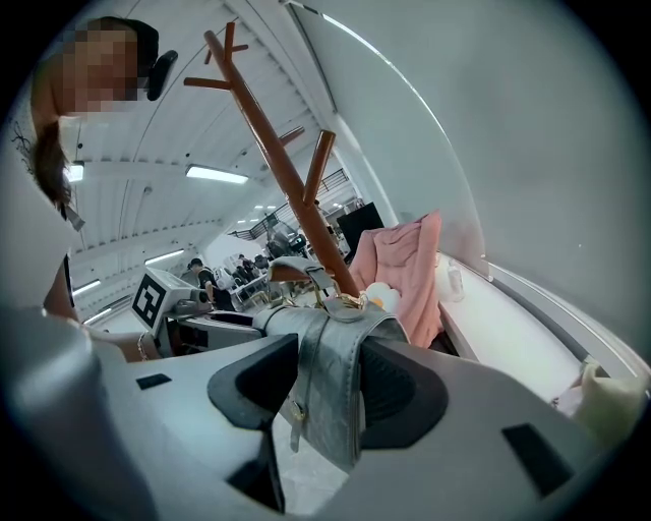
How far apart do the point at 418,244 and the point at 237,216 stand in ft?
14.38

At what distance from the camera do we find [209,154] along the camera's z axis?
5.555 ft

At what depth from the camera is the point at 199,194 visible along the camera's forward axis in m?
2.40

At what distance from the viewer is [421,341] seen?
0.56 m

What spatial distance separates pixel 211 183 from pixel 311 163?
11.024 ft

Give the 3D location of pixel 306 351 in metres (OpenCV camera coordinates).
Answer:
(-0.014, 0.063, 0.095)

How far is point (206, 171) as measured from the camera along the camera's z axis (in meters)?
1.62

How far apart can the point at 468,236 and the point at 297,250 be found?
1663mm

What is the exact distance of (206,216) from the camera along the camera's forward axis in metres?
3.27

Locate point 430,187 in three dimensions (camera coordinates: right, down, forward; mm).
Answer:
(558, -385, 688)

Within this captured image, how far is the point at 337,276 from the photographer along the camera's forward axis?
0.702ft

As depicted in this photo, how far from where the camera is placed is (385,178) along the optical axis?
1560mm

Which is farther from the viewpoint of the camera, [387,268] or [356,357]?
[387,268]

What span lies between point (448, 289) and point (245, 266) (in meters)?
4.74

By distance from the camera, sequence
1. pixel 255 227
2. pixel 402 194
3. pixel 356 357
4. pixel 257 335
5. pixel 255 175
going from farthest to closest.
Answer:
pixel 255 227 > pixel 255 175 > pixel 402 194 > pixel 257 335 > pixel 356 357

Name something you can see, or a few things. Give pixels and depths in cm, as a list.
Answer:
- backpack [335, 378]: 8.1 cm
- coat rack [282, 154]: 19.2 cm

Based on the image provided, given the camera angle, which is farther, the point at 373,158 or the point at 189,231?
the point at 189,231

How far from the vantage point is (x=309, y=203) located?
0.20 metres
